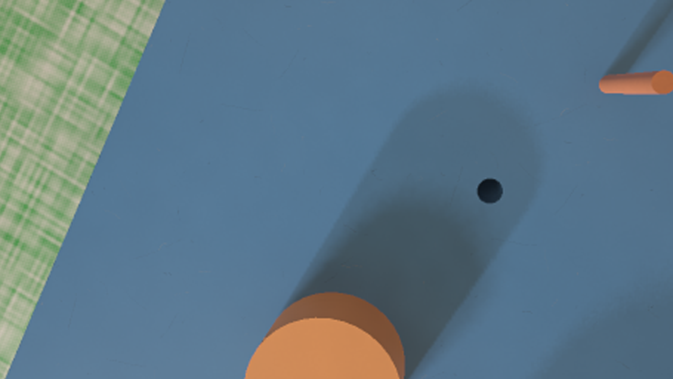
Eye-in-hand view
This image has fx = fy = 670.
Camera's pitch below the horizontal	79 degrees
